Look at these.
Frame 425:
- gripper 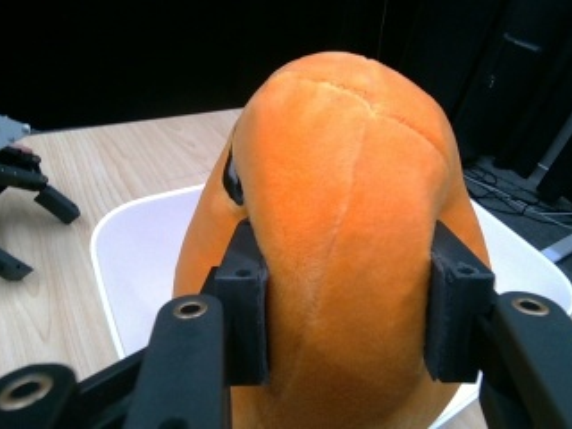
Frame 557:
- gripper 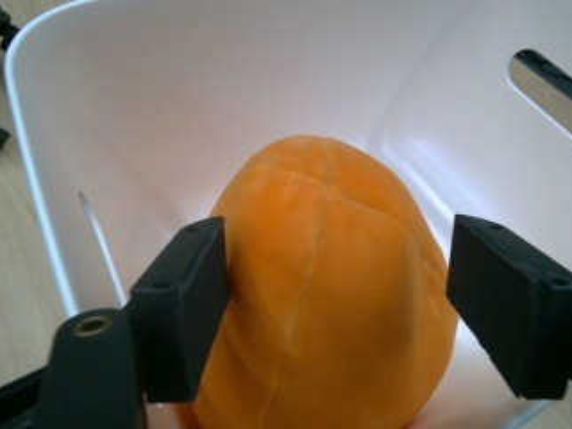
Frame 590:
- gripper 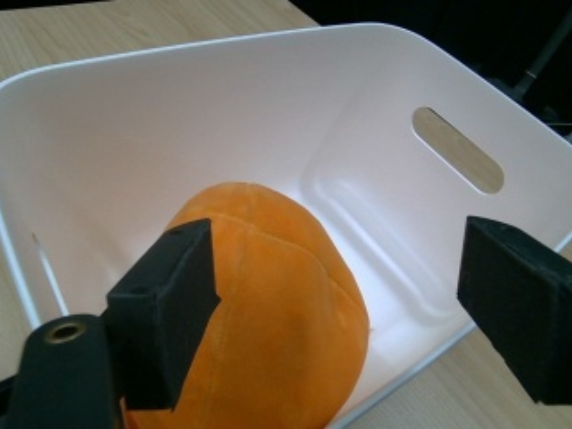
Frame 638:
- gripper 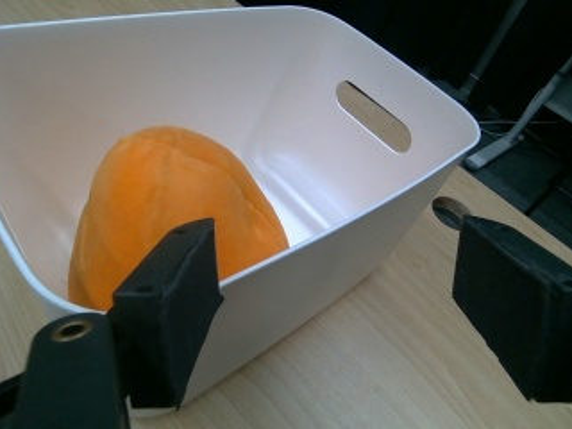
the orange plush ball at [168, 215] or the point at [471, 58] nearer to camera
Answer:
orange plush ball at [168, 215]
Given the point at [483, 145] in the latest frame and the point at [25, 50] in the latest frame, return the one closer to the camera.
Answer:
point at [25, 50] in the latest frame
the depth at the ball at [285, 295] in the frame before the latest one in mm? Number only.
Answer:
130
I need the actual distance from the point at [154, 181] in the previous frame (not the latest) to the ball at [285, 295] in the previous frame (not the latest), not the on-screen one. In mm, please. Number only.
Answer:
151
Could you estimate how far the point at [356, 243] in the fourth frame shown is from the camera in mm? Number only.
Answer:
197
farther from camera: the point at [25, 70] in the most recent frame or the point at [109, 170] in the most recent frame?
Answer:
point at [25, 70] in the most recent frame
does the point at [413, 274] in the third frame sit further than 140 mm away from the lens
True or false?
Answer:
True.
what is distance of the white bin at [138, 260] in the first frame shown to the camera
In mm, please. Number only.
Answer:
246
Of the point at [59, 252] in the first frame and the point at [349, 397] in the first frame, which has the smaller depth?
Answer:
point at [349, 397] in the first frame
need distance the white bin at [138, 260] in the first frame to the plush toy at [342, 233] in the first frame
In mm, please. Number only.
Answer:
203
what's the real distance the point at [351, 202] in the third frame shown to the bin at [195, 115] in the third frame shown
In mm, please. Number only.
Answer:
161
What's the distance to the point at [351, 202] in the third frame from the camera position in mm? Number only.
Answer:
338
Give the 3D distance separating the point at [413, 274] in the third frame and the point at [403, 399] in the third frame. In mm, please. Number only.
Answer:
98
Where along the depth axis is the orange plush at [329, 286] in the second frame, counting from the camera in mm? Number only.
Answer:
86
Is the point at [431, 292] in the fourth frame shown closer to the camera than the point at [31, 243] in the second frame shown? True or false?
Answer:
False.
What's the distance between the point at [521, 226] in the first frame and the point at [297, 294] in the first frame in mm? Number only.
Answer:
1907
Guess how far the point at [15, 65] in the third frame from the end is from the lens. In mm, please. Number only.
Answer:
122
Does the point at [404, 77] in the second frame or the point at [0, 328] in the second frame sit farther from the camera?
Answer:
point at [404, 77] in the second frame
